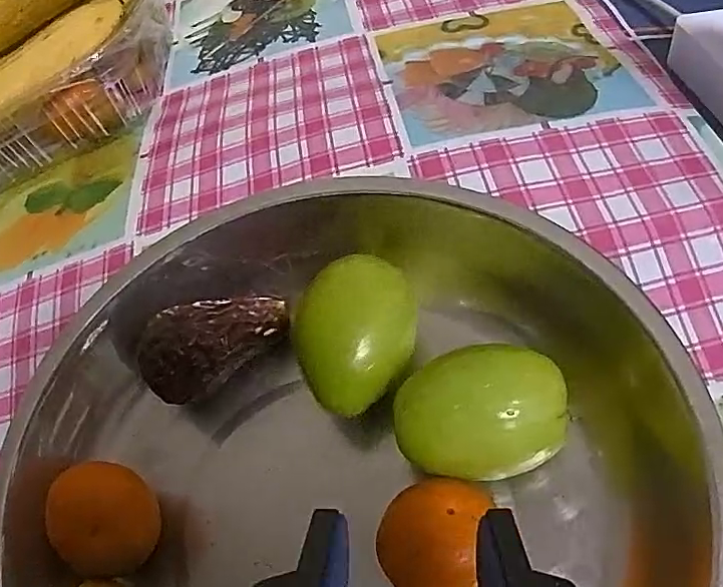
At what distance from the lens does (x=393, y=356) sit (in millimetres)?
190

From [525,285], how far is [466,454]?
0.064 meters

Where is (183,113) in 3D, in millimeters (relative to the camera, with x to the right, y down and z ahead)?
(-100, -102, 325)

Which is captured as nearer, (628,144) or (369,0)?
(628,144)

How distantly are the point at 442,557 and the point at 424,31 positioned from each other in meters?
0.281

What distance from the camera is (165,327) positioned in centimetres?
20.7

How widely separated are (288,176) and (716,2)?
0.287 m

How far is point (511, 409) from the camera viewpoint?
0.163m

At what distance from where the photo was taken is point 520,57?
0.957 ft

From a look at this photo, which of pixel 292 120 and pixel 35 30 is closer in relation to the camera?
pixel 292 120

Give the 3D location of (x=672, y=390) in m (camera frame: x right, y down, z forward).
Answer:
(0.088, 0.026, 0.158)

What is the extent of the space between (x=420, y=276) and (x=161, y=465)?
0.384 ft

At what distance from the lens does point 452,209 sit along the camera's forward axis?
0.207 meters

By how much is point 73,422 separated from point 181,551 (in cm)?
6.4

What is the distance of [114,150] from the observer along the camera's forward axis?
1.051 ft

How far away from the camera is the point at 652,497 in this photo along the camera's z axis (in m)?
0.160

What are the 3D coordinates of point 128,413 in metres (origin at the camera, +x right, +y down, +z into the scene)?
(-0.090, 0.044, 0.221)

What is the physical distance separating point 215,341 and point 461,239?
3.59 inches

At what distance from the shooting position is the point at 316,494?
0.197 m

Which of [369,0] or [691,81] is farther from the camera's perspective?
[369,0]

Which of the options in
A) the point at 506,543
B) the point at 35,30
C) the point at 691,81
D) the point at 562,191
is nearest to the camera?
the point at 506,543

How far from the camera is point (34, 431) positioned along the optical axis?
19.9 cm

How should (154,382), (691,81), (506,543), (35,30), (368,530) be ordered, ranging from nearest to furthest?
(506,543)
(368,530)
(154,382)
(691,81)
(35,30)
